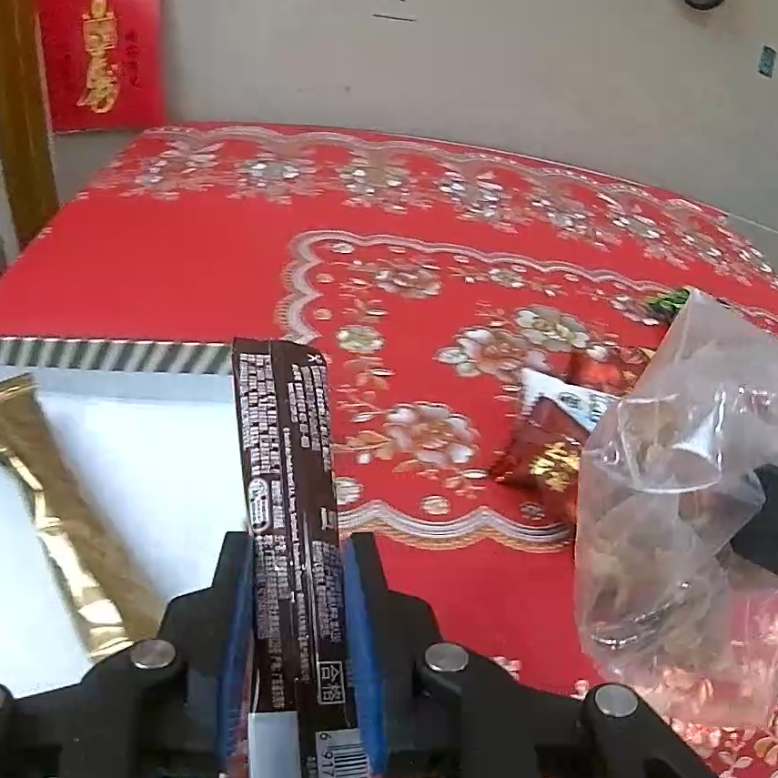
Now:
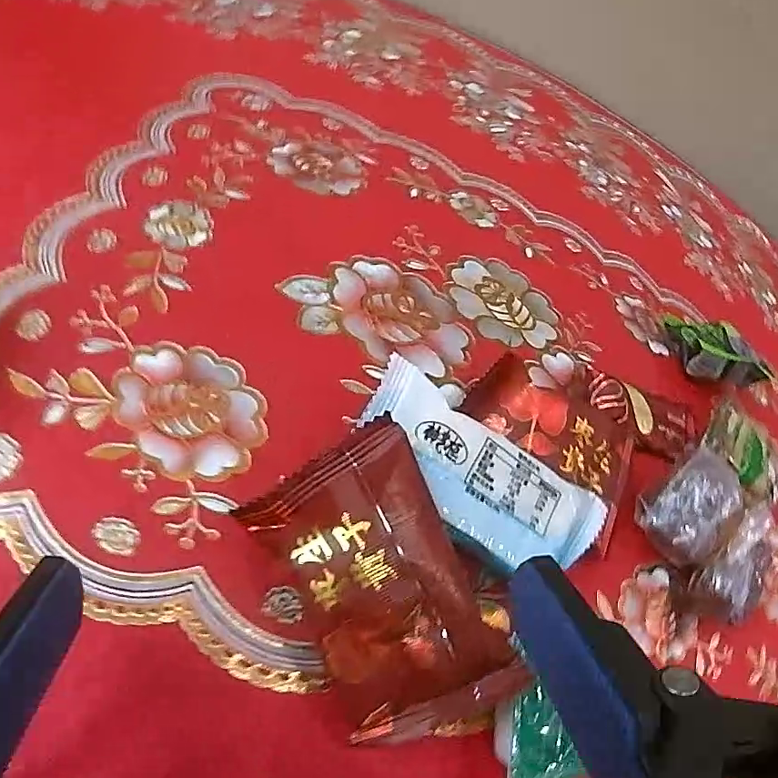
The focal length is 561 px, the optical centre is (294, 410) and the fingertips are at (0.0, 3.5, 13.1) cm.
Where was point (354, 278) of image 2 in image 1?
[471, 342]
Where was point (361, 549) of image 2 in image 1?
[564, 454]
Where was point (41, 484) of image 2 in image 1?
[381, 494]
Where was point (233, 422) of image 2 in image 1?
[458, 434]
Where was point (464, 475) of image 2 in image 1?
[586, 413]
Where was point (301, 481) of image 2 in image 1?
[514, 444]
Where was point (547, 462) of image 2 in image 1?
[622, 396]
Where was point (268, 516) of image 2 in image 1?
[507, 466]
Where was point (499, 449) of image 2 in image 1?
[596, 396]
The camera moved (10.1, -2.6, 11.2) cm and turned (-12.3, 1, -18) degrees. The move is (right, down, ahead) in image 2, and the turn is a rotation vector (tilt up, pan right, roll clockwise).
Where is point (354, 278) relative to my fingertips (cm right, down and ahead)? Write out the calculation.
In image 1: (471, 342)
Lens distortion: too large to triangulate
Depth ≈ 21.4 cm
Right of the camera ≈ 2.3 cm
Down from the camera ≈ -5.2 cm
From the fingertips = (right, down, depth) - fingertips = (2.3, -5.2, 21.4) - (0.0, 3.5, 13.1) = (2.3, -8.7, 8.3) cm
Between the fingers? no
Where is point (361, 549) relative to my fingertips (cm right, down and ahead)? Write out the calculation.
In image 1: (564, 454)
Lens distortion: too large to triangulate
Depth ≈ 13.1 cm
Right of the camera = (x - centre x) * depth / focal length = (361 - 294) * 13.1 / 561 = 1.6 cm
Down from the camera = (y - centre y) * depth / focal length = (549 - 410) * 13.1 / 561 = 3.2 cm
From the fingertips = (right, down, depth) - fingertips = (1.6, 3.2, 13.1) - (0.0, 3.5, 13.1) = (1.6, -0.3, 0.0) cm
Between the fingers? yes
